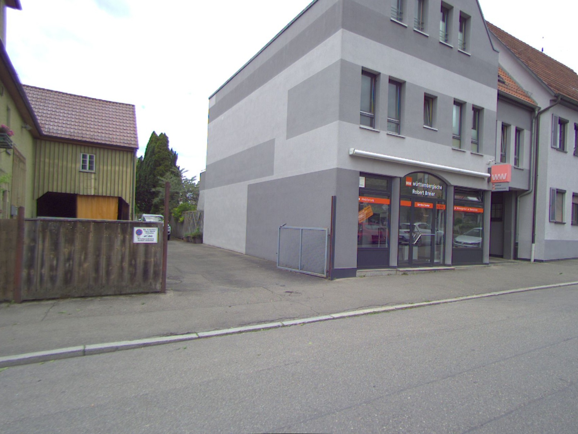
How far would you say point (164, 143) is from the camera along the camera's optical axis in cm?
3037

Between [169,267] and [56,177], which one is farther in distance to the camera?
[56,177]

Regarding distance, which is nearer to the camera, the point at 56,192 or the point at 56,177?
the point at 56,177

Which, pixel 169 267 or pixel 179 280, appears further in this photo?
pixel 169 267

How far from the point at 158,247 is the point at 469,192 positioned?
1168 cm

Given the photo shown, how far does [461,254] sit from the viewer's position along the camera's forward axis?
12965mm

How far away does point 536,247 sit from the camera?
15440mm

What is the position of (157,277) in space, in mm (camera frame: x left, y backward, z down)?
(2701, -7314, 1198)

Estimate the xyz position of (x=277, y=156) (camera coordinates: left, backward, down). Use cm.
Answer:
(42, -1264, -206)

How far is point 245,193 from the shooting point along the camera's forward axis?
14960 millimetres

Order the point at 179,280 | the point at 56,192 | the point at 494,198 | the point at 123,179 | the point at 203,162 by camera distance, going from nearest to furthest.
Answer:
the point at 179,280 → the point at 494,198 → the point at 203,162 → the point at 123,179 → the point at 56,192

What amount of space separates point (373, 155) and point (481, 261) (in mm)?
6569

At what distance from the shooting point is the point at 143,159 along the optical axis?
2994 cm

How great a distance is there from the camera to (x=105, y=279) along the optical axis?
6823 mm

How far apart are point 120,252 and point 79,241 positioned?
0.73m

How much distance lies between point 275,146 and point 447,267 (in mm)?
7082

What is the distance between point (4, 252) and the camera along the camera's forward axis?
6057mm

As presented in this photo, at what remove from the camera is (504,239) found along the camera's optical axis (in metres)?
16.3

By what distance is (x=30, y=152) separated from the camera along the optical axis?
19485mm

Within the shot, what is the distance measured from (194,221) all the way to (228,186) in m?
5.86

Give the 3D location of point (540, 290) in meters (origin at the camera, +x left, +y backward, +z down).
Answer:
(-6.22, -8.75, 1.74)

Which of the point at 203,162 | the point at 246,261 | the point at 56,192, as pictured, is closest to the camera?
the point at 246,261

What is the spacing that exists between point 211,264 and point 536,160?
47.7 feet
